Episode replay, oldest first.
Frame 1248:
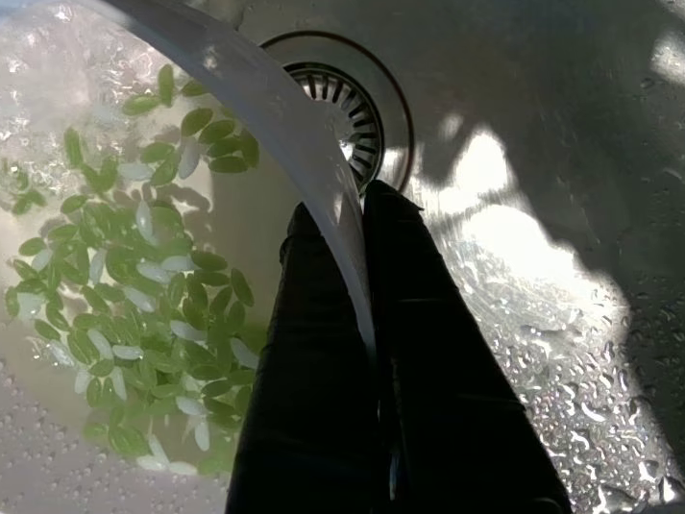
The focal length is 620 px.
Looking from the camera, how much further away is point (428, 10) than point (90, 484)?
approx. 10.8 cm
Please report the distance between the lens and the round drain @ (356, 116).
approx. 31.3 cm
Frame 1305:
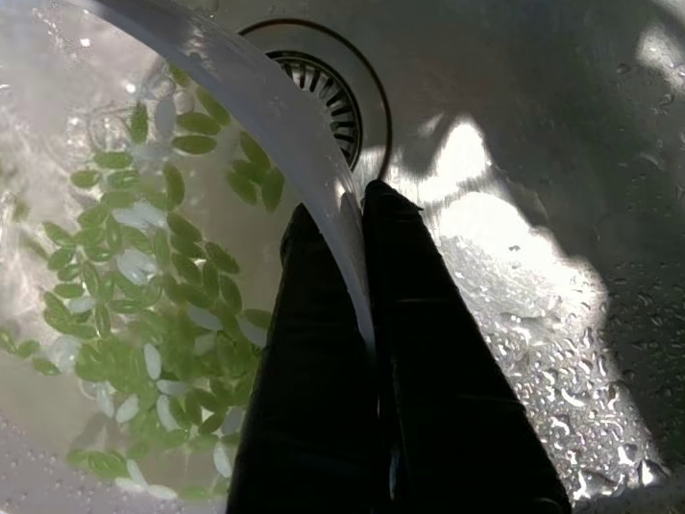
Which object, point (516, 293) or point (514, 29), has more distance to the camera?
point (516, 293)
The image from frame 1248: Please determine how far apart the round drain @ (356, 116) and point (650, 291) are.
approx. 16.3 cm
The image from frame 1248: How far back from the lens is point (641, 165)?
approx. 27.4 cm
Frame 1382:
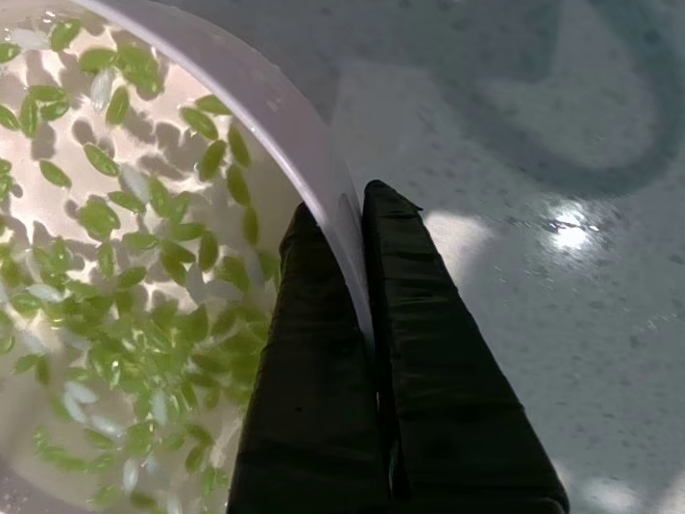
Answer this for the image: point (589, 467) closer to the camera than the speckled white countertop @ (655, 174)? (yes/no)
no
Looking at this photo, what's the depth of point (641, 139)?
approx. 16.8 cm
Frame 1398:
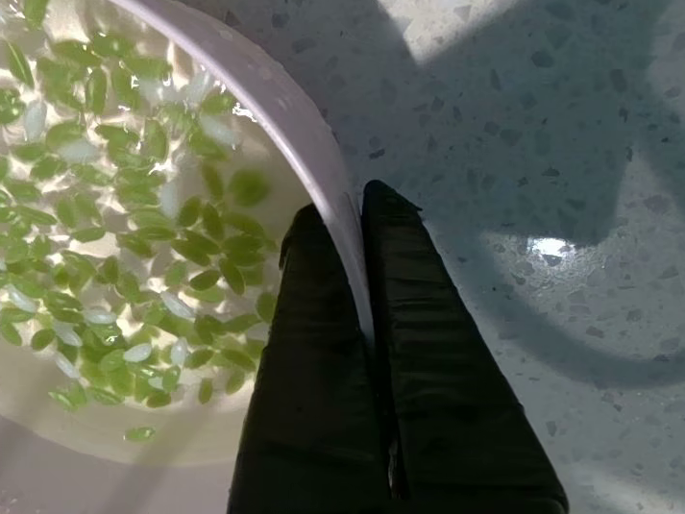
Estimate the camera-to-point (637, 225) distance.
approx. 13.4 cm
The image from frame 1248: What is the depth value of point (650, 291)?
approx. 29.4 cm
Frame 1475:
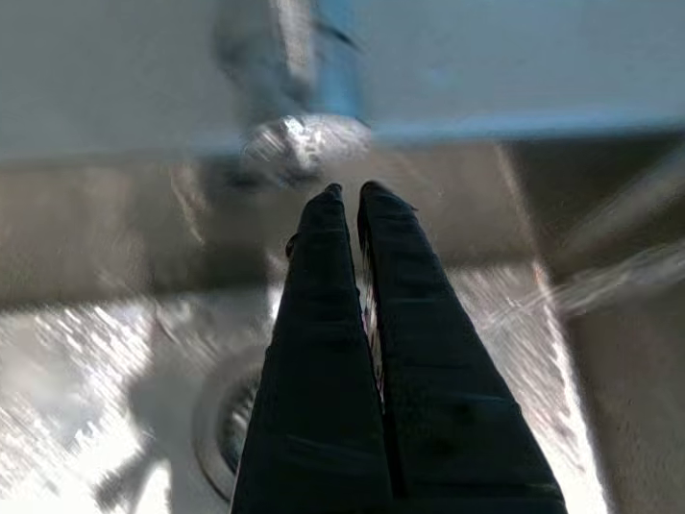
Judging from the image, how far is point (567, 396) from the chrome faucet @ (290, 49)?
approx. 36.3 cm
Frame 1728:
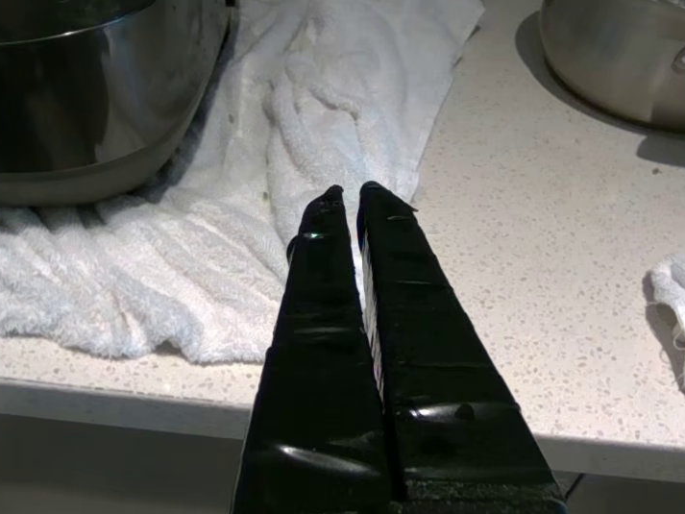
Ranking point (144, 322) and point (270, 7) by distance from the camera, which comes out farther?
point (270, 7)
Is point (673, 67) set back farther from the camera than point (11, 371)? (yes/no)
yes
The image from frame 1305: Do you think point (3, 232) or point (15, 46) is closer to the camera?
point (15, 46)
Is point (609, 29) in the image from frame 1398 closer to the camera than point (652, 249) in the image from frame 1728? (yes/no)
yes
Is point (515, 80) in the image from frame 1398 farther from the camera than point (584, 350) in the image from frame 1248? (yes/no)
no
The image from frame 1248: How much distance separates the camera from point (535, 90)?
approx. 27.7 cm
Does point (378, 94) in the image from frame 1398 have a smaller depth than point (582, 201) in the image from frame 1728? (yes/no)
yes
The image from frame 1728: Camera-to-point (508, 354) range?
approx. 37.8 cm
